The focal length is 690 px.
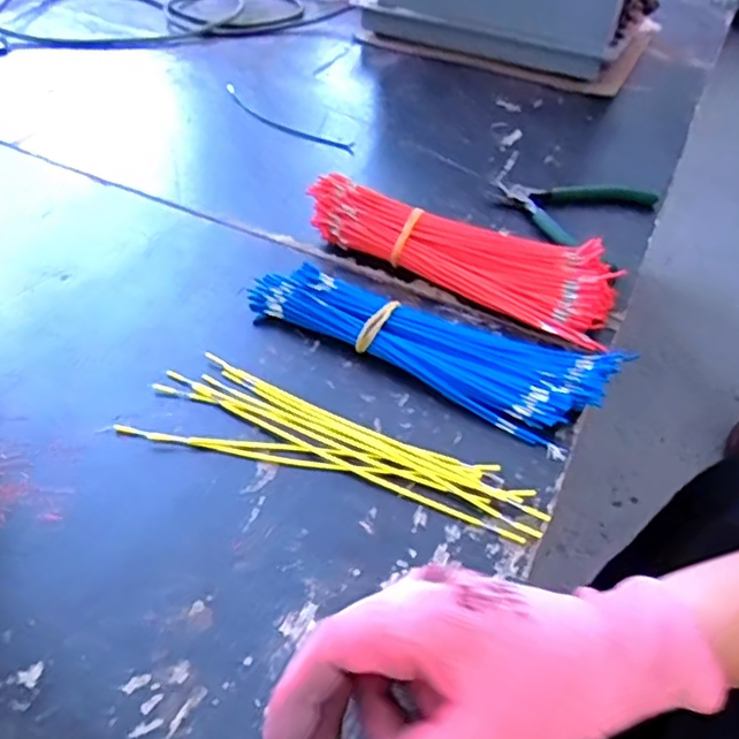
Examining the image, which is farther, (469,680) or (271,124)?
(271,124)

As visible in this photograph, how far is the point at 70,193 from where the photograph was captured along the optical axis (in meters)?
0.601

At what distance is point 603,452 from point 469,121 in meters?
0.612

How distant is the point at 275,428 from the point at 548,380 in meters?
0.181

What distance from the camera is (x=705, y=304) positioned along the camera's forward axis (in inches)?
59.22

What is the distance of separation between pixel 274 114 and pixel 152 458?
0.470 m

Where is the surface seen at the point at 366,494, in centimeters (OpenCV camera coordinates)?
(-0.2, 7.4, 40.8)

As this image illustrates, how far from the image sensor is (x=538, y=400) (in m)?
0.444

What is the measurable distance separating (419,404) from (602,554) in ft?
2.231

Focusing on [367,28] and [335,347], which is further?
[367,28]

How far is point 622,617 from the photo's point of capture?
0.260 m

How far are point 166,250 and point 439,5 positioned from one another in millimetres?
721

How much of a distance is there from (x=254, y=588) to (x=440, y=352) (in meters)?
0.198

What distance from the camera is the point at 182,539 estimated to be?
0.385 metres

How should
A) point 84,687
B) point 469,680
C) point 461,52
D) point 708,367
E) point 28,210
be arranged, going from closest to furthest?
point 469,680 < point 84,687 < point 28,210 < point 461,52 < point 708,367

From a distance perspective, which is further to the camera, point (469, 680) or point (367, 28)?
point (367, 28)

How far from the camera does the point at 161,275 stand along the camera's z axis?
541 millimetres

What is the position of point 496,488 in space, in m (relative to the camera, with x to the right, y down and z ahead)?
(0.075, 0.070, 0.407)

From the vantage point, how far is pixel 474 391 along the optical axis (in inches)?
17.87

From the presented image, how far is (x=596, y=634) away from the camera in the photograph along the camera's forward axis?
25.1cm

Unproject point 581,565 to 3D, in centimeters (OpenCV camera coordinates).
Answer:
(30.6, 28.3, 100.4)

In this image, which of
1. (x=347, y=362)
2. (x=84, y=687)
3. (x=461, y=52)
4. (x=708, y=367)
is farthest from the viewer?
(x=708, y=367)

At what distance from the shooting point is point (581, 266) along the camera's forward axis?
0.520 metres
